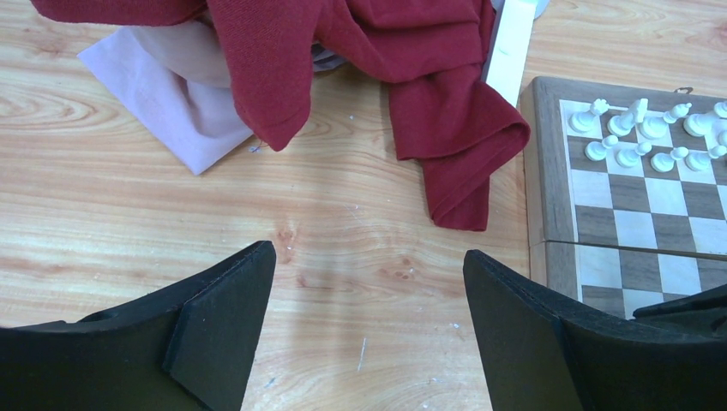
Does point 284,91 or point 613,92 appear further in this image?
point 613,92

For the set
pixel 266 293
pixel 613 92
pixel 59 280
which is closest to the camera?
pixel 266 293

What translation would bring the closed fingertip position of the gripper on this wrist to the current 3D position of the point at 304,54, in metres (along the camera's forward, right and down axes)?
(0.005, -0.027, -0.083)

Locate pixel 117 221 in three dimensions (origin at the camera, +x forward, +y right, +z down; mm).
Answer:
(268, -185, 9)

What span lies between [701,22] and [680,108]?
0.193 meters

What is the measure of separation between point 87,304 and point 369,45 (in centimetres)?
25.2

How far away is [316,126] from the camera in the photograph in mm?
305

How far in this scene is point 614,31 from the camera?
36.4 centimetres

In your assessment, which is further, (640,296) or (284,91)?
(640,296)

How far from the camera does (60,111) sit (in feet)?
0.944

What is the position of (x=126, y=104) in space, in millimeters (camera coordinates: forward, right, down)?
(270, -180, -78)

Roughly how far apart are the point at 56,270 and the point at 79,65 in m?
0.168

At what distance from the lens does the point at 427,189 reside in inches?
11.32

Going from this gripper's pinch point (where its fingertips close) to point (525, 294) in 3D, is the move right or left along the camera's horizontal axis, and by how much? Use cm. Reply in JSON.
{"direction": "right", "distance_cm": 4.1}

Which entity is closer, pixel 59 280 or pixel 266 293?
pixel 266 293

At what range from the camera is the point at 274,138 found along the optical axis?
7.02 inches

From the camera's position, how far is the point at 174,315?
0.253ft

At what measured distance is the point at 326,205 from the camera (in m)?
0.286

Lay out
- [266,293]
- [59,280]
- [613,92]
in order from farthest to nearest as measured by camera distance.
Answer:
1. [613,92]
2. [59,280]
3. [266,293]

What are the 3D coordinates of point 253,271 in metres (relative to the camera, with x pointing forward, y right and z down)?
(0.124, -0.039, 0.021)

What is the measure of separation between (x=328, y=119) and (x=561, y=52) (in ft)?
0.767

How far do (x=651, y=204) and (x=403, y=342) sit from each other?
217mm

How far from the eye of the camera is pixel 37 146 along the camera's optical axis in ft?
0.911

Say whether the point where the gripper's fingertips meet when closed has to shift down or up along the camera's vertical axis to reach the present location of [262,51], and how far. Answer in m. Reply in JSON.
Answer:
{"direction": "up", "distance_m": 0.080}

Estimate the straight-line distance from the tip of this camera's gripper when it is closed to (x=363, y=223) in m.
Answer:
0.136

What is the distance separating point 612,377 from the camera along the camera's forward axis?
0.190 feet

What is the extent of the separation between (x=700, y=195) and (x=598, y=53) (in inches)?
6.29
